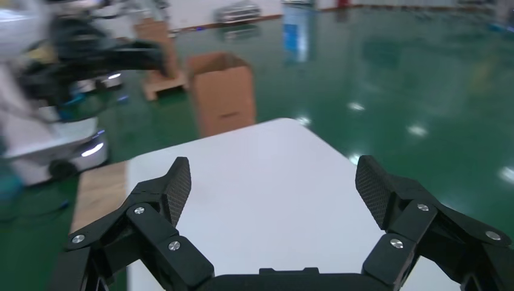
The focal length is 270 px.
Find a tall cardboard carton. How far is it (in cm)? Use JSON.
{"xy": [222, 91], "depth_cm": 122.4}
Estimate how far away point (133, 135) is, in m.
2.545
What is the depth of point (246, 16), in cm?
599.4
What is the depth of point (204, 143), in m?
0.873
